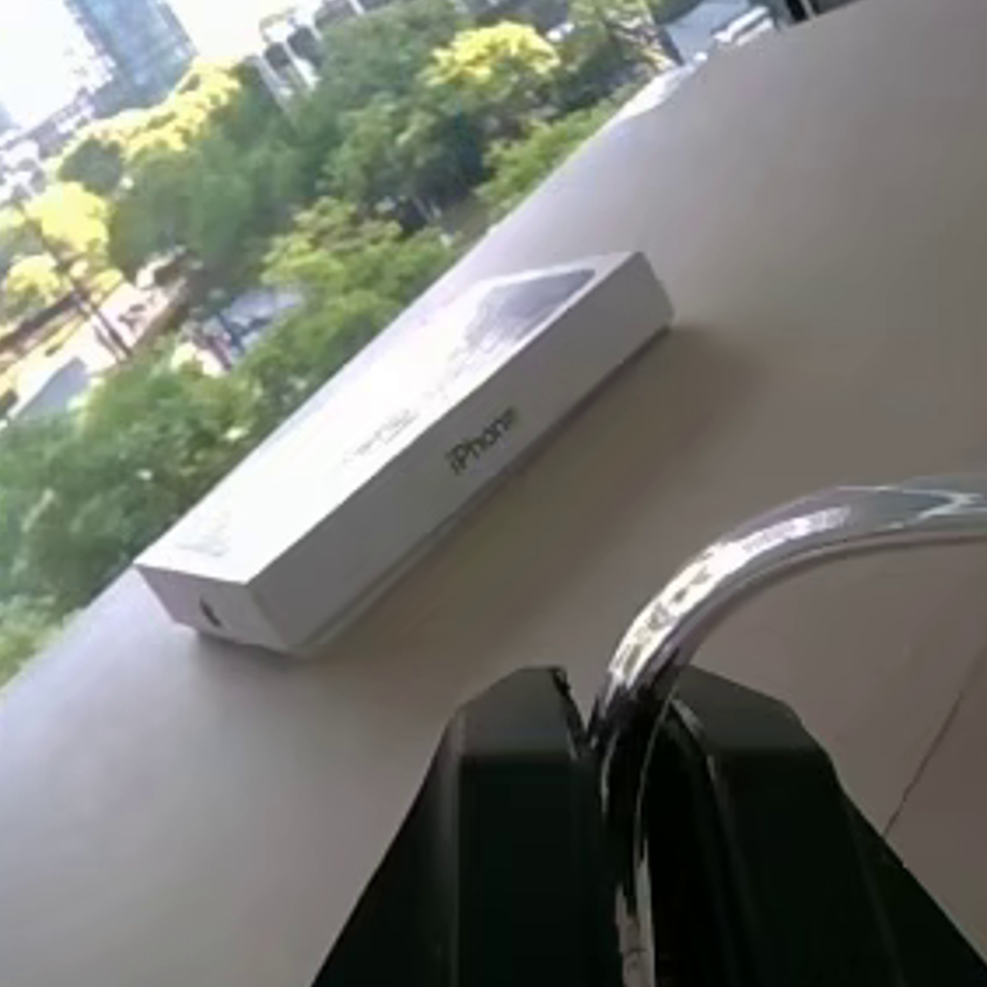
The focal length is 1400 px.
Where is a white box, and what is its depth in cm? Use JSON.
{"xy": [474, 376], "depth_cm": 43.3}
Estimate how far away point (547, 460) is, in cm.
41.2
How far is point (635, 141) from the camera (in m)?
0.688
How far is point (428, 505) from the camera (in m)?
0.424
